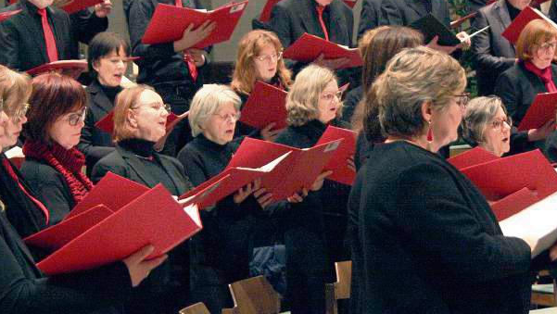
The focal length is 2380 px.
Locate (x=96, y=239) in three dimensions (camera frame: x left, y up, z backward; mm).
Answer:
(374, -170, -4900)

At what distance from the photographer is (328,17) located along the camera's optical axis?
1413cm

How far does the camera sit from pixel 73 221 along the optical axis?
548cm

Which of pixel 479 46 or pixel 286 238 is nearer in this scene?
pixel 286 238

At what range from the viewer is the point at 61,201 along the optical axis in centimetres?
773

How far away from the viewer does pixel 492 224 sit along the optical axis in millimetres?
5840

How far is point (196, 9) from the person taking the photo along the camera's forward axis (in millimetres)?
12717

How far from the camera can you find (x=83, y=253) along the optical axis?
494 centimetres

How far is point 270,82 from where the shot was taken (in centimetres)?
1262

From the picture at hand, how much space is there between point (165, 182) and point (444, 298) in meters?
3.75

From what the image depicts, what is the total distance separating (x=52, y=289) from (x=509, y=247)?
1.27 metres

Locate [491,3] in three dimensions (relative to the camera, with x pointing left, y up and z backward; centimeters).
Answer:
(-132, 96, -1475)

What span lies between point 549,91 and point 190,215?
8.06 m

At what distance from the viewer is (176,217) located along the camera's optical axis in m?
5.12

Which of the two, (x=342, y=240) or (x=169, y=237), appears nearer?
(x=169, y=237)

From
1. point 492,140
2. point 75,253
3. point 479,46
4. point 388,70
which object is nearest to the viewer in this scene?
point 75,253

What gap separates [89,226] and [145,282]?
0.41m

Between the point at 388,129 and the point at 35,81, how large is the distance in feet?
6.53

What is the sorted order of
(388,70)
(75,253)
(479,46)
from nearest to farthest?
(75,253), (388,70), (479,46)

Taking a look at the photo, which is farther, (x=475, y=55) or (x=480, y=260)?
(x=475, y=55)

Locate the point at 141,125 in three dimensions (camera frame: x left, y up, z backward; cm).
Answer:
(54, 12, -941)

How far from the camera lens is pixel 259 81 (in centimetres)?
1157

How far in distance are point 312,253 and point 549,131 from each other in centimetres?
178
